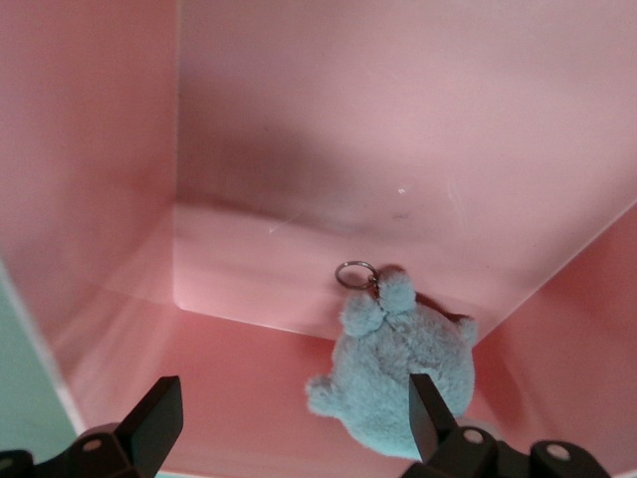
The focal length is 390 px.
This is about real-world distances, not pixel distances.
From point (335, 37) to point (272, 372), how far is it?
0.210 m

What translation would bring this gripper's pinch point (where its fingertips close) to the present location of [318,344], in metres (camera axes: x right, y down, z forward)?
(0.009, 0.017, 0.122)

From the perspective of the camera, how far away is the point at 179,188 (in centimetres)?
19.5

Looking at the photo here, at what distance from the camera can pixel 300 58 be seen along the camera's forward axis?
148 mm

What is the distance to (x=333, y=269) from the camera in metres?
0.233

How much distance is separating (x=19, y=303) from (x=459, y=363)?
0.203m

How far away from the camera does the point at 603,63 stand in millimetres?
143

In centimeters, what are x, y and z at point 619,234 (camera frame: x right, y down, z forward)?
(15.1, -0.3, 19.3)

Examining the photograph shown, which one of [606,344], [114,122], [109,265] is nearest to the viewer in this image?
[114,122]

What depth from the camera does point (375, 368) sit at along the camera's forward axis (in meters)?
0.209

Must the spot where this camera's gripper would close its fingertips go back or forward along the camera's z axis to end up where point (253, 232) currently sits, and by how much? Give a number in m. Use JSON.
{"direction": "forward", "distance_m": 0.051}

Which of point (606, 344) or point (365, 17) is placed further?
point (606, 344)

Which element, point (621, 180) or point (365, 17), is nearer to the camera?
point (365, 17)

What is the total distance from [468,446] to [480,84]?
5.05 inches

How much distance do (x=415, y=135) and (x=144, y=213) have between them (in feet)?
0.397

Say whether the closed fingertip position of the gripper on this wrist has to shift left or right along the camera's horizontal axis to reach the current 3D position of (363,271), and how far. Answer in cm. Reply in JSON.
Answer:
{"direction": "right", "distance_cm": 3.7}

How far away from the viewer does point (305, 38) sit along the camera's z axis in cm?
14.3

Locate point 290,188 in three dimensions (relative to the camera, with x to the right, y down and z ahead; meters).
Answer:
(-0.015, -0.026, 0.192)

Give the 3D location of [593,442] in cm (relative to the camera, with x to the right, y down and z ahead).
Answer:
(13.4, 9.9, 18.7)

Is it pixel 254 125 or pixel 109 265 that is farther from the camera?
pixel 254 125

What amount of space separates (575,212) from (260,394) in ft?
0.699

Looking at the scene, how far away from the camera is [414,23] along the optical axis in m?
0.137

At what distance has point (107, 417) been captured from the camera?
181mm

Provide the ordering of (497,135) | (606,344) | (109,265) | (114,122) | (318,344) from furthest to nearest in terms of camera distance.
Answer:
(318,344)
(606,344)
(497,135)
(109,265)
(114,122)

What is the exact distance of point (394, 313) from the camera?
0.734 ft

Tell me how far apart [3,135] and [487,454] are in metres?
0.131

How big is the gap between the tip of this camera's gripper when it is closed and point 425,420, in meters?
0.060
